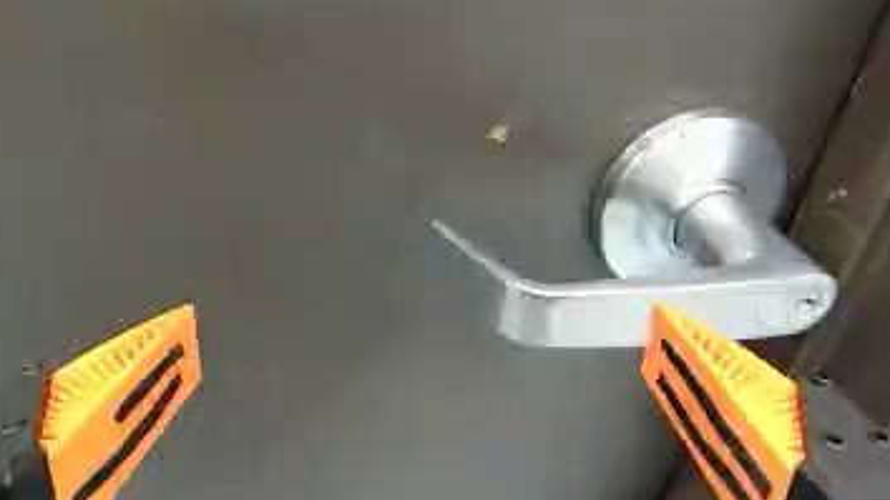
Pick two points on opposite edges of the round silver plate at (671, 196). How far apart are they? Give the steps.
Actual span ≈ 8.4 cm
Opposite edges: (596, 241), (771, 138)
Span in pixels = √((771 − 596)² + (241 − 138)²) = 203 px
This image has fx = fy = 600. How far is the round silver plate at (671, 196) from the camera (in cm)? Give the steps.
Distance from the camera = focal length × actual span ÷ span in pixels = 600 × 8.4 ÷ 203 = 24.8 cm
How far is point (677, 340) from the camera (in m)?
0.162
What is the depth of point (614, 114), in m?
0.242
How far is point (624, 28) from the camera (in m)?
0.227
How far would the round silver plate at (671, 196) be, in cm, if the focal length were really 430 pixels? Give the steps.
Distance from the camera = focal length × actual span ÷ span in pixels = 430 × 8.4 ÷ 203 = 17.8 cm
